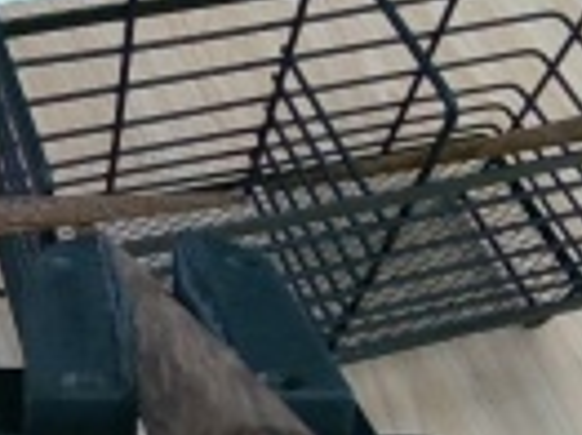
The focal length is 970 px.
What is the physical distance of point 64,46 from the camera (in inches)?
17.37

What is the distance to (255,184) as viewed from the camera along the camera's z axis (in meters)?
0.371

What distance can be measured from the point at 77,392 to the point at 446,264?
329mm

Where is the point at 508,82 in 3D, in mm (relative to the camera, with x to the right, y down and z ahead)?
(94, -61, 475)

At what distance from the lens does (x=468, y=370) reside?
38.0cm

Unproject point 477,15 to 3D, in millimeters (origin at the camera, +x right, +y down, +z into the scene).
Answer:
(85, -97, 506)

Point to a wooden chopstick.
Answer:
[219, 419]

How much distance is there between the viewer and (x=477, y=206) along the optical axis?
1.370 ft

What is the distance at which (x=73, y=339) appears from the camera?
8.7cm

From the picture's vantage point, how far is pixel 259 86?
1.482ft

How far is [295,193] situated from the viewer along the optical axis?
0.396m

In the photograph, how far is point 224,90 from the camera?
0.444 metres

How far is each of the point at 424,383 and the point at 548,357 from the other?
0.051 meters
